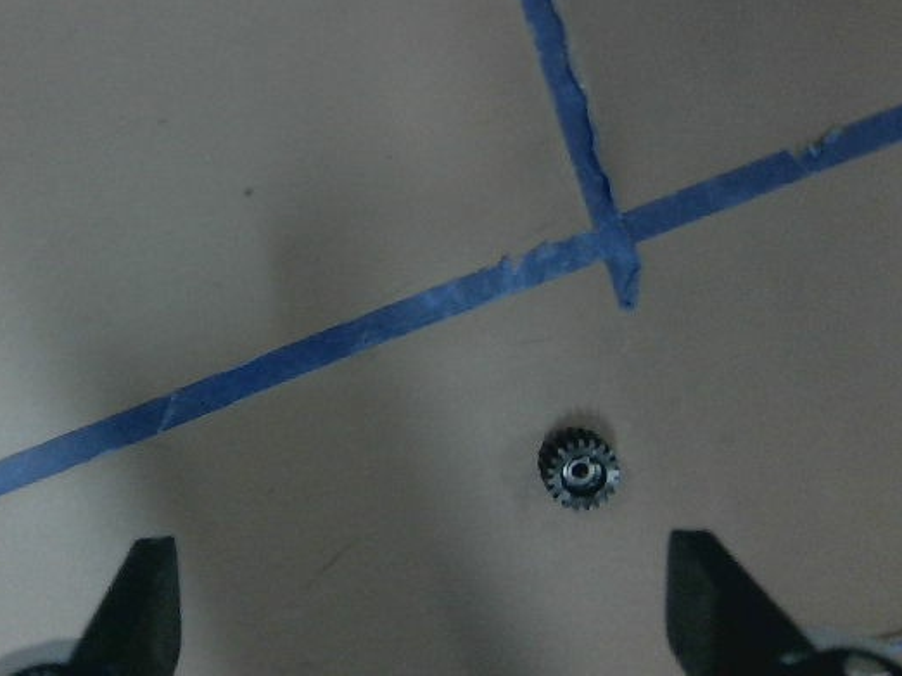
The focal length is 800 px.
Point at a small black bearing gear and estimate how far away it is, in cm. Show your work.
Location: (579, 467)
Endpoints: (547, 437), (607, 497)
Apparent span = √((607 - 547)² + (497 - 437)²) = 85 px
Real span ≈ 2.6 cm
Distance = focal length × real span / apparent span = 800 × 2.6 / 85 = 24.5 cm
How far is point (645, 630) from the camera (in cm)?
24.9
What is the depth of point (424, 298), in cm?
23.3
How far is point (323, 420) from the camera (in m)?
0.238
